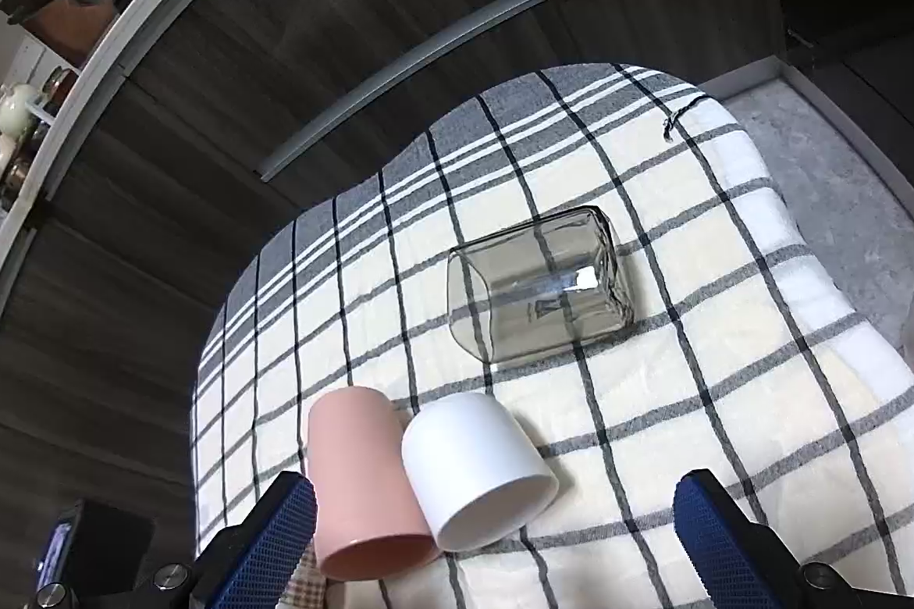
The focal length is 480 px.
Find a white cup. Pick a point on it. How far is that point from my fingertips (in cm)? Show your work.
Where the fingertips would meet: pixel (496, 475), depth ≈ 12.9 cm
White cup: pixel (480, 482), depth ≈ 20.7 cm
Ahead = object depth − fingertip depth = 20.7 − 12.9 = 7.8 cm
Right of the fingertips ≈ -0.7 cm
Down from the fingertips ≈ 2.5 cm
Straight-line distance = √(ahead² + right² + down²) = √(7.8² + (-0.7)² + 2.5²) = 8.2 cm
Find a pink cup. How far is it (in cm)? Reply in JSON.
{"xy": [371, 531], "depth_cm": 22.0}
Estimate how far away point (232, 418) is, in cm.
42.3
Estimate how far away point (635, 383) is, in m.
0.254
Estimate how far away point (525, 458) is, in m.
0.219
